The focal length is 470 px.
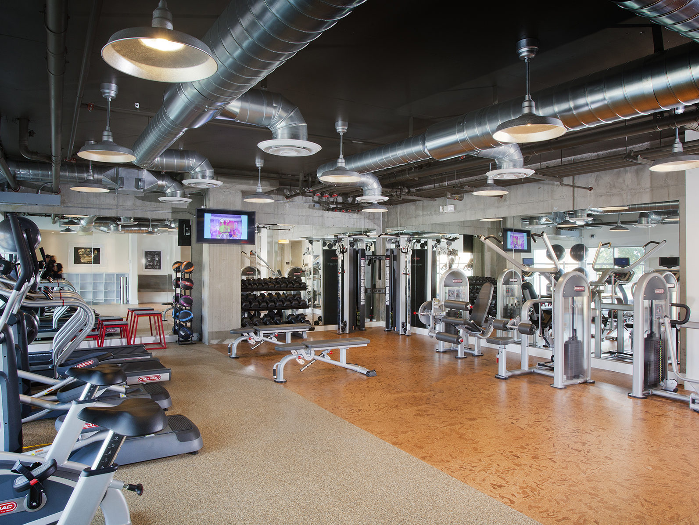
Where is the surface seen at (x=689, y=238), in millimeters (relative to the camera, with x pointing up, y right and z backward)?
(312, 4475, -6269)

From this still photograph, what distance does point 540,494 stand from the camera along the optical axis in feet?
10.8

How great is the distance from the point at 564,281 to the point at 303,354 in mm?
3661

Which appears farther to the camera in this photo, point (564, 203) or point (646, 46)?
point (564, 203)

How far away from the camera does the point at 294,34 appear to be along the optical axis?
108 inches

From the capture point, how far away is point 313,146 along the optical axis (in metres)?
4.85

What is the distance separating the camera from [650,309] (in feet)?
19.5

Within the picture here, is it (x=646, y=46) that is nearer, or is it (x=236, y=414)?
(x=646, y=46)

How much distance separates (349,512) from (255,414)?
2219mm

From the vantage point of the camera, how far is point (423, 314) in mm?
9209

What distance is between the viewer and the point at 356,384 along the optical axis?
249 inches

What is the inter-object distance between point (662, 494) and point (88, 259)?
42.7 feet

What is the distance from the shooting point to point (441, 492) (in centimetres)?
328

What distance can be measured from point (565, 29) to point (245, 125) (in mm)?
4006

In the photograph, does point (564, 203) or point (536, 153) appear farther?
point (564, 203)

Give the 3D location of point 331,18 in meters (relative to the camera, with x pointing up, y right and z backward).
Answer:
(1.31, -0.10, -2.54)

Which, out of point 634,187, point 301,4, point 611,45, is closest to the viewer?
point 301,4

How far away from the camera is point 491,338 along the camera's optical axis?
6.90 metres

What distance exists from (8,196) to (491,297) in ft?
27.4

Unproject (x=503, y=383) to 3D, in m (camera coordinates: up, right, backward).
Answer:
(-1.65, 2.11, -6.50)

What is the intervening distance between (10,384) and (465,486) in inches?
123

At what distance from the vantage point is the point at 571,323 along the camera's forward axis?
650cm

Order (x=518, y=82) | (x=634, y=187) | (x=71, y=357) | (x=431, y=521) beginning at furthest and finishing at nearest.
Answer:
(x=634, y=187)
(x=71, y=357)
(x=518, y=82)
(x=431, y=521)
